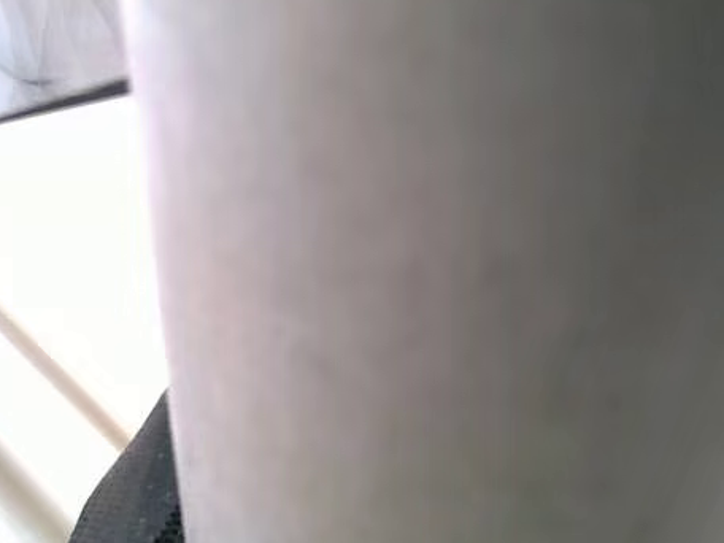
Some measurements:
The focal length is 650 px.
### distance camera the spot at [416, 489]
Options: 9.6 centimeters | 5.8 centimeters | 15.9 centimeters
5.8 centimeters

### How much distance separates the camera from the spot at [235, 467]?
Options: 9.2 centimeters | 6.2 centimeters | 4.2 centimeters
6.2 centimeters

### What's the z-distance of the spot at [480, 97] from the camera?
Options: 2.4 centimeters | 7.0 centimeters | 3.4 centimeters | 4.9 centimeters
4.9 centimeters

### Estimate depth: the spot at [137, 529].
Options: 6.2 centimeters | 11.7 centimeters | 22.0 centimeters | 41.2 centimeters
6.2 centimeters

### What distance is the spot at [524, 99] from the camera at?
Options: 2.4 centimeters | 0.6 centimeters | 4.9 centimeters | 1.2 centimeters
4.9 centimeters

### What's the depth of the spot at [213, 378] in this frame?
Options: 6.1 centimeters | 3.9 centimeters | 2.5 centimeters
6.1 centimeters

